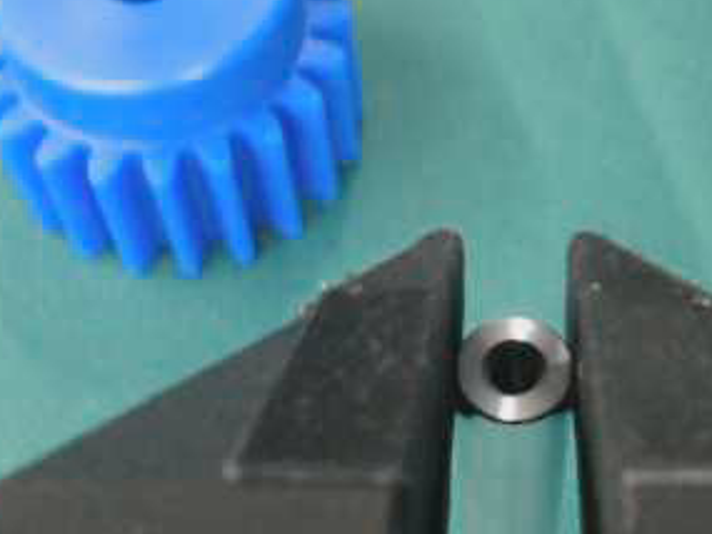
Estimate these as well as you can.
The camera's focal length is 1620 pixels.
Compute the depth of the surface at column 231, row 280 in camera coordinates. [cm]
About 28.7 cm
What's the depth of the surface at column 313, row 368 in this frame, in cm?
About 11.4 cm
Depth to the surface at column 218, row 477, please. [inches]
About 3.8 in
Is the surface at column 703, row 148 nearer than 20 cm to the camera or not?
No
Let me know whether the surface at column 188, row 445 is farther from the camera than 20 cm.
No
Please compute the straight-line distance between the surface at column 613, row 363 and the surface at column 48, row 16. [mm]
About 167 mm
